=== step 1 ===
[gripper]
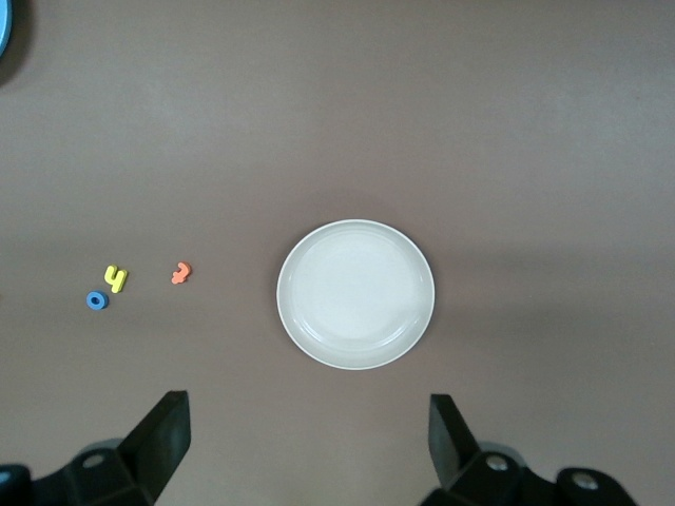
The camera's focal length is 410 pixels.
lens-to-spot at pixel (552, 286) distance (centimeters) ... 53
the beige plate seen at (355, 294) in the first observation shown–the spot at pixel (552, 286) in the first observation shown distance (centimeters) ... 25
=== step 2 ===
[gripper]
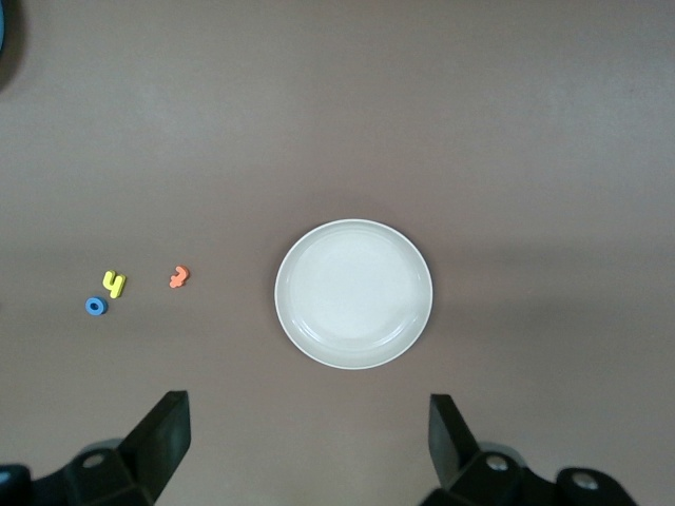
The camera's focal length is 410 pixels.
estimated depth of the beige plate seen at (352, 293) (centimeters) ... 53
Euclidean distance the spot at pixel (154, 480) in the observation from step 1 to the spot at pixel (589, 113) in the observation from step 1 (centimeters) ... 56
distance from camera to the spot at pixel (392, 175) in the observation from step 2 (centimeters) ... 51
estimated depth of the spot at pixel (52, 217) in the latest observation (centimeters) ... 53
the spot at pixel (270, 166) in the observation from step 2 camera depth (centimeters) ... 51
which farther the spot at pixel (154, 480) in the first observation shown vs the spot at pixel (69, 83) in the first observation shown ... spot at pixel (69, 83) in the first observation shown
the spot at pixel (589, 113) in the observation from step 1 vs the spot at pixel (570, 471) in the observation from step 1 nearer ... spot at pixel (570, 471) in the observation from step 1
